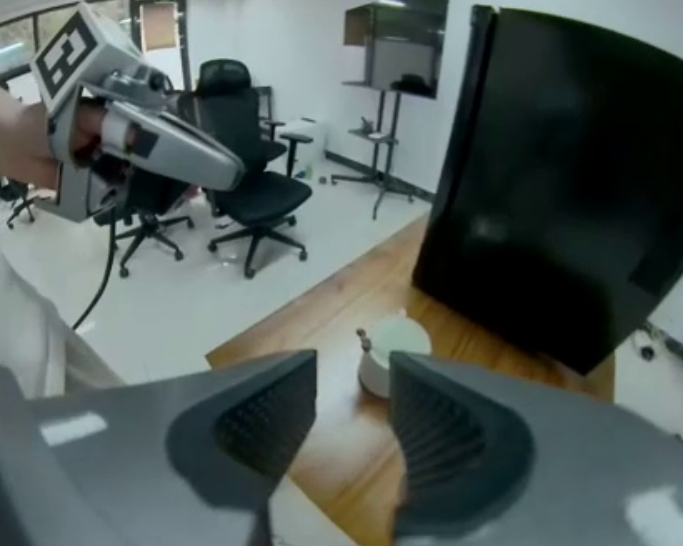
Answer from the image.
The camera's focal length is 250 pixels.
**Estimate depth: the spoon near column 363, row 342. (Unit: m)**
0.299 m

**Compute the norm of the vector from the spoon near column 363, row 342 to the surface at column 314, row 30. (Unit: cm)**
341.3 cm

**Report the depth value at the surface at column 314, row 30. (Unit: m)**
2.091 m

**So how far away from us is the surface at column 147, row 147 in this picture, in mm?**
133 mm

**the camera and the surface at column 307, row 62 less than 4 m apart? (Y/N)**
Y

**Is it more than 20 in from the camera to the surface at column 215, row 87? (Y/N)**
Y

